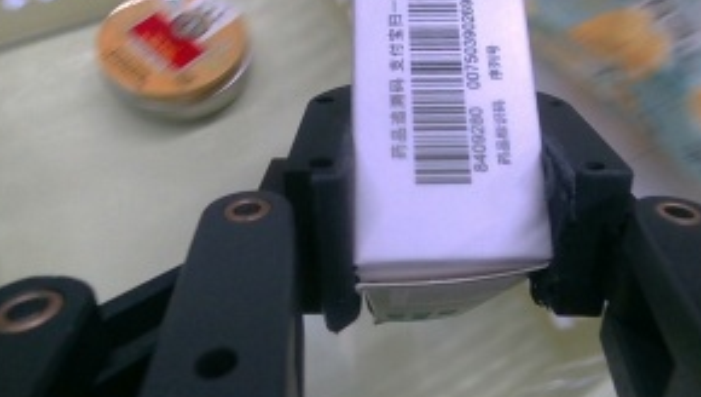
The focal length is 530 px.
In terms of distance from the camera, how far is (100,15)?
29.0cm

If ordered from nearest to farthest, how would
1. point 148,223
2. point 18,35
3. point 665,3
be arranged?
1. point 665,3
2. point 148,223
3. point 18,35

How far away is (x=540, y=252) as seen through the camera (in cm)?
7.2

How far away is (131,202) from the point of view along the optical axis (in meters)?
0.246

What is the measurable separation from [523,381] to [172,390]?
200mm

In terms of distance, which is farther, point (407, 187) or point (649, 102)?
point (649, 102)

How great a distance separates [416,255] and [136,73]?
0.216 meters

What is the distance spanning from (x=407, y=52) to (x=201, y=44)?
20.0 cm

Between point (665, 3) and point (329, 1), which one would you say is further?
point (329, 1)

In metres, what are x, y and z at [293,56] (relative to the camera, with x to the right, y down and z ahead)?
(-0.030, -0.076, 0.284)

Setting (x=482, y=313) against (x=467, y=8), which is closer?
(x=467, y=8)

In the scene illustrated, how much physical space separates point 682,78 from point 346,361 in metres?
0.180

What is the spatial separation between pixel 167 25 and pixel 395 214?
0.226 metres

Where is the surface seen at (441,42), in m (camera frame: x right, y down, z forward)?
(0.014, -0.024, 0.078)

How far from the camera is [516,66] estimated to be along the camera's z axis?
7.6 centimetres

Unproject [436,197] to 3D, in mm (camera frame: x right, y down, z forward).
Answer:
(12, 0, 72)

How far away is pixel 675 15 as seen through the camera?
201 mm

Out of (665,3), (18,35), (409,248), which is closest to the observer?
(409,248)

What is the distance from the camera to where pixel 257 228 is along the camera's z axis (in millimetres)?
70

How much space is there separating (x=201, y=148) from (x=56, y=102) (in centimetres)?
7.6

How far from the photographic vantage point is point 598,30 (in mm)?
230

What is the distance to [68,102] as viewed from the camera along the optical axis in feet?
0.877

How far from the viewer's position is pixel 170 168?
25.3 cm
